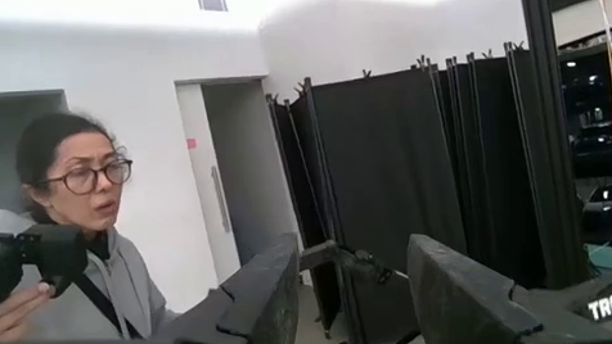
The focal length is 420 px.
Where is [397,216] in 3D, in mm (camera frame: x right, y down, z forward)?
(595, 286, 2665)

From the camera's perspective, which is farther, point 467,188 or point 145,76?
point 145,76

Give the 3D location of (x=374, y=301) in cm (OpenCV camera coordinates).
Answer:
(45.2, 84.6, 269.8)

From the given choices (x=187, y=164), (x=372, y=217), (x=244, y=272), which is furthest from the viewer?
(x=187, y=164)

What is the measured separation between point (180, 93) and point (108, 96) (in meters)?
0.58

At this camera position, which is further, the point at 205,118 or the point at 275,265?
the point at 205,118

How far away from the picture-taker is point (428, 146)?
2.70 metres

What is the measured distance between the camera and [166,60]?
129.80 inches

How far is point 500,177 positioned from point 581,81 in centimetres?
126.1

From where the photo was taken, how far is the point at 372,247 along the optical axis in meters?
2.63

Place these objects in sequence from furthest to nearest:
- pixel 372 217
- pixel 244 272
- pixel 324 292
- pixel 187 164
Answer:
pixel 187 164
pixel 324 292
pixel 372 217
pixel 244 272

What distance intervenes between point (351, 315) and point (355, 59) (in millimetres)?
1780

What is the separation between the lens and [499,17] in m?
2.94

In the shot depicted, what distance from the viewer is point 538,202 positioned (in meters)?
2.68

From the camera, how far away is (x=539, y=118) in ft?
2.45

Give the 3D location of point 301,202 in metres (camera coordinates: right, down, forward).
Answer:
(-0.029, 0.215, 2.968)

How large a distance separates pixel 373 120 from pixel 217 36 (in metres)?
1.71

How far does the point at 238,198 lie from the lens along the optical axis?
13.823 ft

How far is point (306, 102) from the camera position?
2.57m

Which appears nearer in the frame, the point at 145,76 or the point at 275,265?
the point at 275,265

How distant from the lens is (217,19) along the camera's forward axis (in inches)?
139.48

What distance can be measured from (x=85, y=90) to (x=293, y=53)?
5.210 feet

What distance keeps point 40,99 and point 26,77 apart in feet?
0.69
